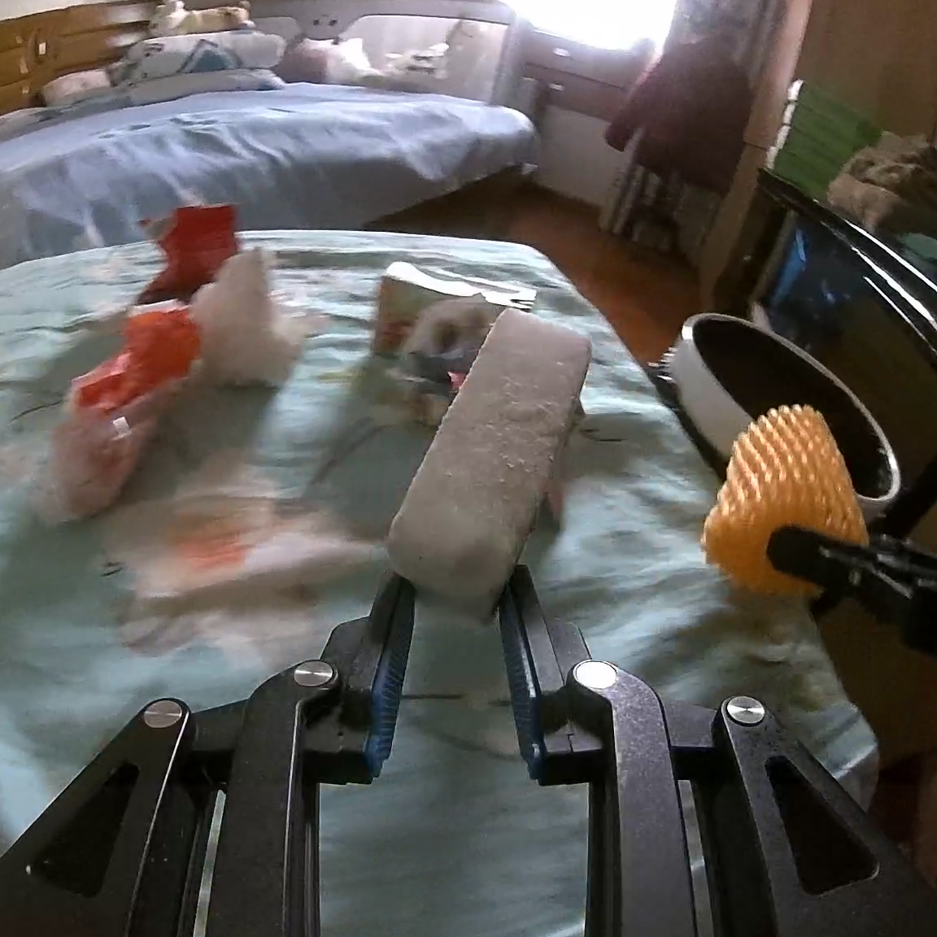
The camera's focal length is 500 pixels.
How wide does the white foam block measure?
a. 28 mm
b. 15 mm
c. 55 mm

a. 28 mm

